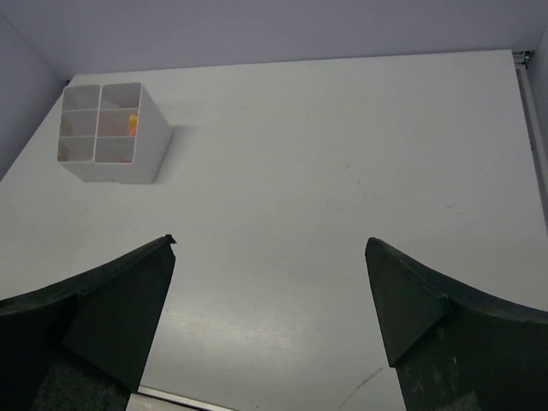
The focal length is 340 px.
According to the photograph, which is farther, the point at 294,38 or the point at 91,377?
the point at 294,38

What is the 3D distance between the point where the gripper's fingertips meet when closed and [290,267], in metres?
0.384

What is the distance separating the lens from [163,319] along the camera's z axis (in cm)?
52.7

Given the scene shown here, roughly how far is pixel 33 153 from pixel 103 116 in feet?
0.995

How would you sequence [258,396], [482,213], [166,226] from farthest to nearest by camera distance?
1. [166,226]
2. [482,213]
3. [258,396]

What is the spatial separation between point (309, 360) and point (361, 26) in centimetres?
62.4

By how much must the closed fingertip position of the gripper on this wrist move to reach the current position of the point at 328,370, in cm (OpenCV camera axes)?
(6.8, 20.2, 29.2)

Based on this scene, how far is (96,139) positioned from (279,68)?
419 mm

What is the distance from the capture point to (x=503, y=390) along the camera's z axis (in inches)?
2.38

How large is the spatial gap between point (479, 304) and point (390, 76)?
693 mm

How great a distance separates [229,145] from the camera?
26.87 inches

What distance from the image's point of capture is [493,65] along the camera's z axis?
25.21 inches

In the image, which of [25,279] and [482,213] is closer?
[482,213]

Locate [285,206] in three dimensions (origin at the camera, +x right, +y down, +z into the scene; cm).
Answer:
(0.7, 0.6, 58.2)

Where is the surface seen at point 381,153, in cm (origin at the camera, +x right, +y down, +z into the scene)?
(17.6, -8.7, 59.3)

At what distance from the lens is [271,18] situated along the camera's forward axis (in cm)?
69.4

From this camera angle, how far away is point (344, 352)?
1.469 ft

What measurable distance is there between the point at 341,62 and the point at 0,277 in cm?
81.9

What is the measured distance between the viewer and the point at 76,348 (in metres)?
0.081

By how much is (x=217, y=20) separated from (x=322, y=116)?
0.321 metres

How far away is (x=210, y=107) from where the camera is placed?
756mm

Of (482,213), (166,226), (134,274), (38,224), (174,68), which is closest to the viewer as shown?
(134,274)

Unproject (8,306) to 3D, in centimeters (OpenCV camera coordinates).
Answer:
(-6.0, 2.3, 7.4)

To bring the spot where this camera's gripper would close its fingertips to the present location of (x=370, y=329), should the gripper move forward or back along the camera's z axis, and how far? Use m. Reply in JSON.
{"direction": "forward", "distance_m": 0.306}

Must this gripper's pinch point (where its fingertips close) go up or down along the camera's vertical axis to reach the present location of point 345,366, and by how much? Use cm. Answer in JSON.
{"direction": "down", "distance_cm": 19.5}

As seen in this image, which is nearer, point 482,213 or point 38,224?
point 482,213

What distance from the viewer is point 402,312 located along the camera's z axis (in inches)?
4.09
